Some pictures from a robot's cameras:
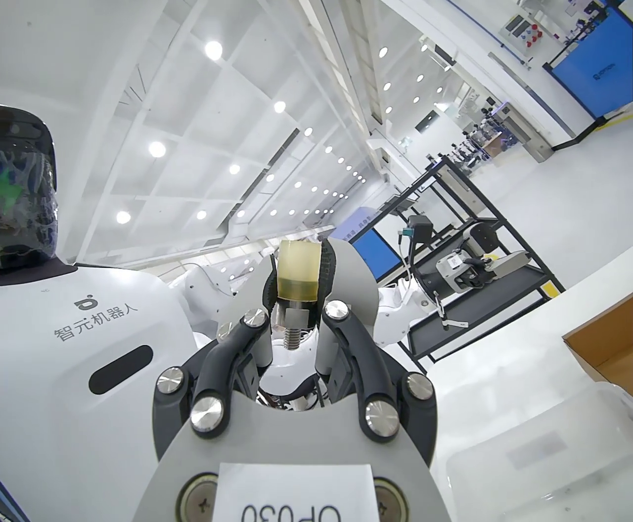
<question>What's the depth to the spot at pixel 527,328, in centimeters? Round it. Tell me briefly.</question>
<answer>About 45 cm.</answer>
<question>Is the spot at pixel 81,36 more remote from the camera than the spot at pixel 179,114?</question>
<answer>No</answer>
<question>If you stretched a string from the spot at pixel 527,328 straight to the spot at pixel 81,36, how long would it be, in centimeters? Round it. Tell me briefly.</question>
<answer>Roughly 308 cm.</answer>
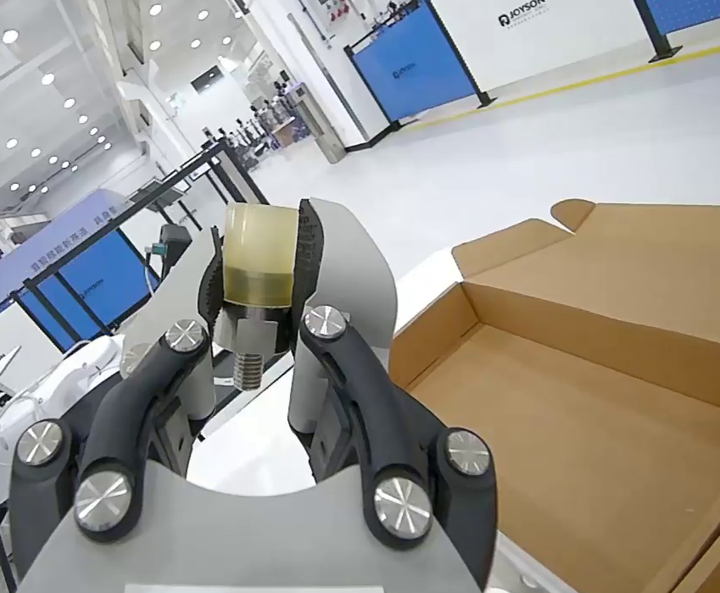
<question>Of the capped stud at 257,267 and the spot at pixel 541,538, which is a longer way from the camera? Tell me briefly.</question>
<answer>The spot at pixel 541,538.</answer>
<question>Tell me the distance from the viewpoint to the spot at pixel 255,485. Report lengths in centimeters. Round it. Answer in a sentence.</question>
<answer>It's about 55 cm away.</answer>
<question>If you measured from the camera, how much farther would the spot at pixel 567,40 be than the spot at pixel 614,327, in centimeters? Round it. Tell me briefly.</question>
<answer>263 cm more distance.</answer>
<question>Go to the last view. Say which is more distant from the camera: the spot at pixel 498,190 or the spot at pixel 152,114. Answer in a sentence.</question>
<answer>The spot at pixel 152,114 is further away.</answer>
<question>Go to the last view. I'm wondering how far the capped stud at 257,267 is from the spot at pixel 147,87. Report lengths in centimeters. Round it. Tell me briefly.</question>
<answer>Straight line: 584 cm.</answer>
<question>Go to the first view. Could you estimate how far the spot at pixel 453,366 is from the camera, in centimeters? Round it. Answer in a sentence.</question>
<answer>It's roughly 52 cm from the lens.</answer>
